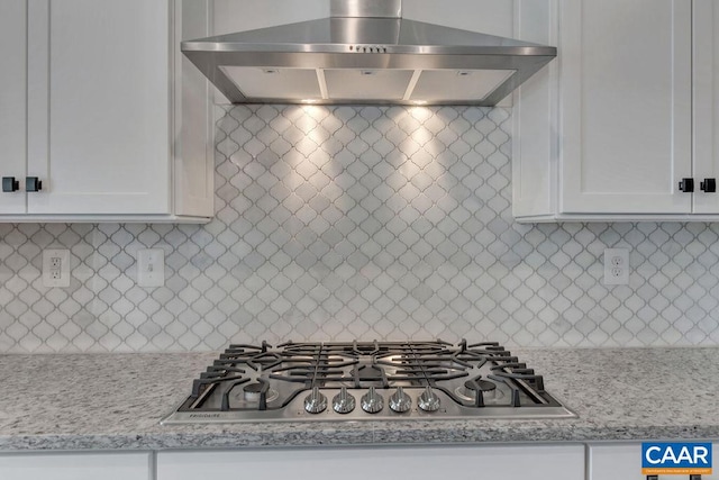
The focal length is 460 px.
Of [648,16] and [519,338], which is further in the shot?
[519,338]

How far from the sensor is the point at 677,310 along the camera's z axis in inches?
67.1

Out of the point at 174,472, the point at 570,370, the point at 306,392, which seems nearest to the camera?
the point at 174,472

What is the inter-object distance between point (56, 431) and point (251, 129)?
1.07 meters

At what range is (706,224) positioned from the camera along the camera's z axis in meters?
1.71

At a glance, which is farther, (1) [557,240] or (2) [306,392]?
(1) [557,240]

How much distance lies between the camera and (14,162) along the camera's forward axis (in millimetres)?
1312

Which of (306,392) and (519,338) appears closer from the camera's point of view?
(306,392)

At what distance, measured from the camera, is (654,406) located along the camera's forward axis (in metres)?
1.12

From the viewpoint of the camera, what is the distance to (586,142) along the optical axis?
137cm

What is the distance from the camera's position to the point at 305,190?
5.42 ft

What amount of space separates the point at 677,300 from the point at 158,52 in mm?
1969

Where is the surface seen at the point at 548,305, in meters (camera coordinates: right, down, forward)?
(0.70, 0.24, 1.69)

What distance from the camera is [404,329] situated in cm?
167

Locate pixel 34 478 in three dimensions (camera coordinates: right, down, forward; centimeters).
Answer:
(-71, 52, 100)

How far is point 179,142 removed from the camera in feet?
4.46

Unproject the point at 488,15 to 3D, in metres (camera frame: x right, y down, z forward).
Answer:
(0.45, -0.78, 1.59)

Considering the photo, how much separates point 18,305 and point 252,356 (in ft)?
2.95

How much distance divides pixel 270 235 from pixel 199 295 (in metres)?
0.33

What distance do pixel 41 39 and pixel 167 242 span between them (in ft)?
2.32

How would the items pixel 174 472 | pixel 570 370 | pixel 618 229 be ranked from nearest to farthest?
pixel 174 472, pixel 570 370, pixel 618 229

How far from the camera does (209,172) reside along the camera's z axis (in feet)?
5.27

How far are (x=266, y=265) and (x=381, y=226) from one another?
17.3 inches
